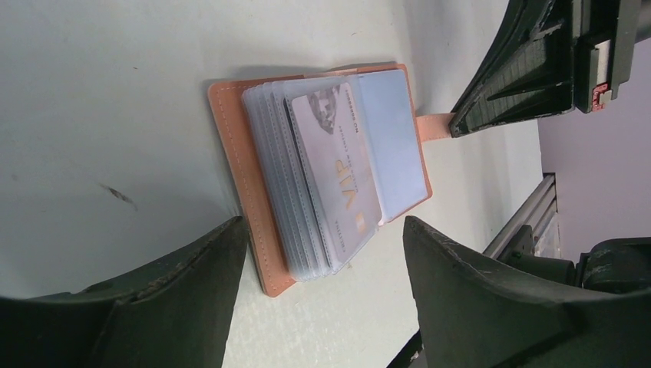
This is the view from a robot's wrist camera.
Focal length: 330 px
In camera coordinates, the card holder seen at 322,176 has a depth of 16.1 centimetres.
The range from the camera to the point at 366,195 is 19.1 centimetres.
The range from the camera to the point at 134,258 is 12.2 centimetres.
A string stretched from the card holder seen at 322,176 to the point at 127,37 would measure 9.7 centimetres.
Going straight from the point at 274,116 to the point at 134,258 covers 8.0 centimetres.
The point at 274,116 is at a depth of 14.7 centimetres.
